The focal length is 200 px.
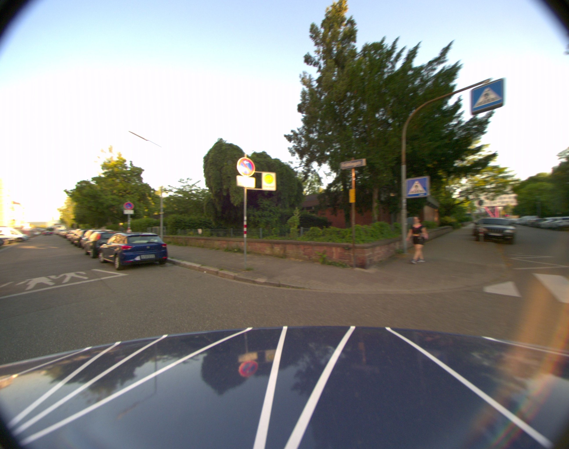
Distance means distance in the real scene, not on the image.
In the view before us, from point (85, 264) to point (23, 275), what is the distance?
2158 mm

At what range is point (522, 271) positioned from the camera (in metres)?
6.56

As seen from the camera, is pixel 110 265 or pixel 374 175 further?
pixel 374 175

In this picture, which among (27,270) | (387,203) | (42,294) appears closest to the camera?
(42,294)

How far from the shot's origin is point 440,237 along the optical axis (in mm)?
16889

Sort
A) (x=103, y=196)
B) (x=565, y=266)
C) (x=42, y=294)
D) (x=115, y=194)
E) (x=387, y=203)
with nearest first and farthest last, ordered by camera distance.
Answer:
(x=42, y=294) → (x=565, y=266) → (x=387, y=203) → (x=103, y=196) → (x=115, y=194)

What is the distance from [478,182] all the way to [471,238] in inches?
675

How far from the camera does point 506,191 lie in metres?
27.3

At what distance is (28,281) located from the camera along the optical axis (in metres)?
6.87

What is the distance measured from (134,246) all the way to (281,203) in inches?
307

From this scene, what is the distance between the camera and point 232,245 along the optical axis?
10.6 metres

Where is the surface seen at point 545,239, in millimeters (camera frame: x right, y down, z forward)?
(19368, 982, 14869)

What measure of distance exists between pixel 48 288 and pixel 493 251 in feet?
59.1

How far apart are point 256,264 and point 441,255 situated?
26.6ft

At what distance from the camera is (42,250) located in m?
17.4

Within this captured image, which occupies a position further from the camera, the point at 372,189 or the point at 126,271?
the point at 372,189

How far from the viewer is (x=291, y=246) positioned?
788 centimetres

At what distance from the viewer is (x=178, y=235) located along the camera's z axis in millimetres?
16814

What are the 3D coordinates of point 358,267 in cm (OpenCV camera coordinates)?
(225, 125, 616)

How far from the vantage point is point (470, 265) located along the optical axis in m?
7.16

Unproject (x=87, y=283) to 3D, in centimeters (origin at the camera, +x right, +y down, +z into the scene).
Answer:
(-641, 182, 646)

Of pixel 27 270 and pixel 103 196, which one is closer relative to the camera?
pixel 27 270

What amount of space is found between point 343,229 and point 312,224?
16.5ft
